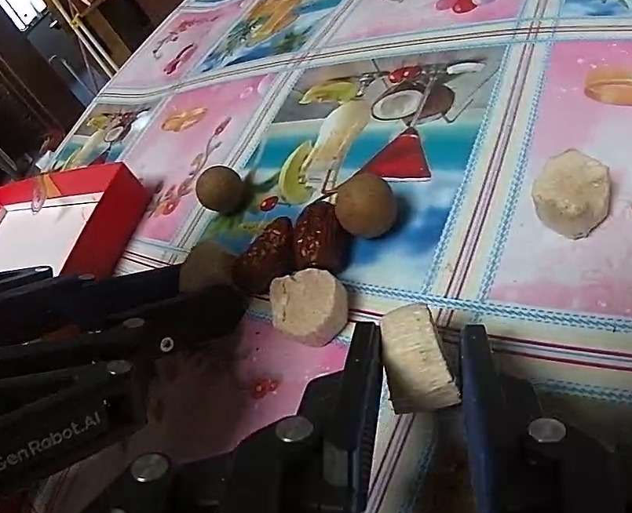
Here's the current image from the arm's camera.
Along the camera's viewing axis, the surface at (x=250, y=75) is 30.7 cm out.
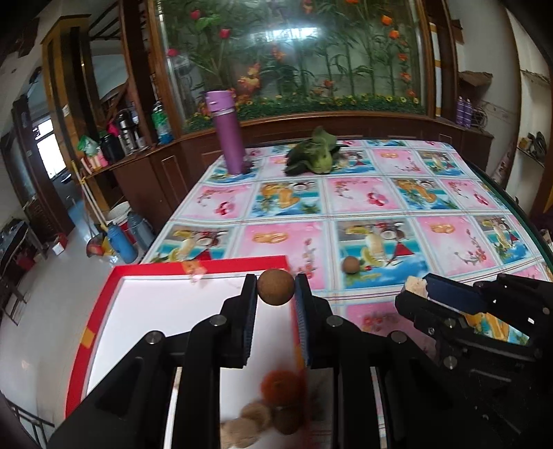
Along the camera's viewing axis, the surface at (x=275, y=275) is 11.1 cm out.
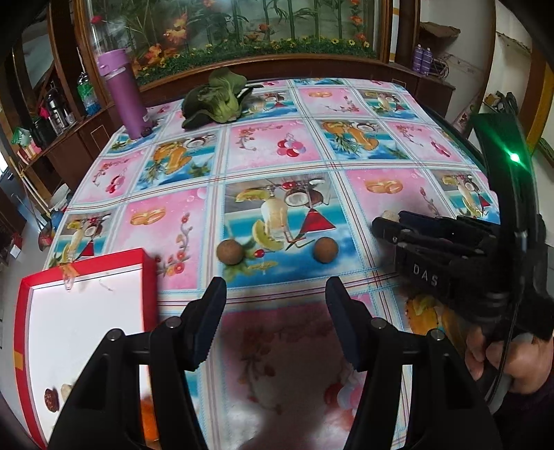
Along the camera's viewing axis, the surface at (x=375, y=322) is 7.5 cm out.
